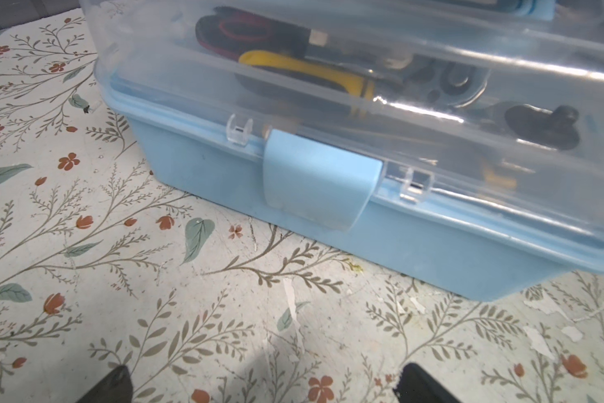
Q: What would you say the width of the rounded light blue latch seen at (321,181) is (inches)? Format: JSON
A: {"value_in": 1.9}
